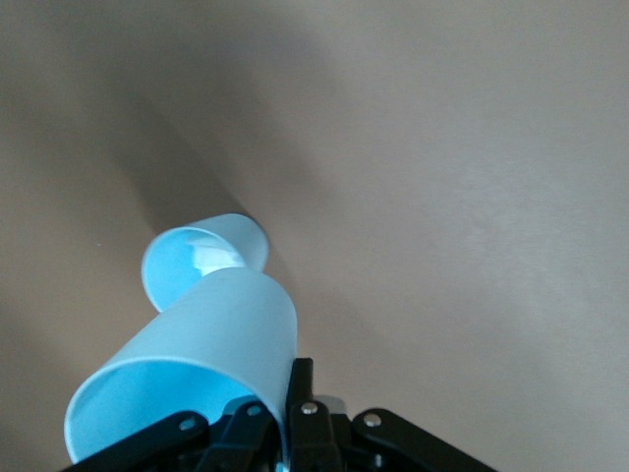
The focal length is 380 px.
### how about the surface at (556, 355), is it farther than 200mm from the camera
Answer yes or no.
yes

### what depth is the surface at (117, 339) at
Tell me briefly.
385mm or so.

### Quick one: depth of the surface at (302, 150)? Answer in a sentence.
It's about 302mm away.

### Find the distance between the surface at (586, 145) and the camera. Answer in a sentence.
It's roughly 269mm from the lens.

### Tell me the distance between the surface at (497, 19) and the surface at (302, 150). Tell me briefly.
roughly 163mm

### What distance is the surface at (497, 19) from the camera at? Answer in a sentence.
I'd estimate 256mm.

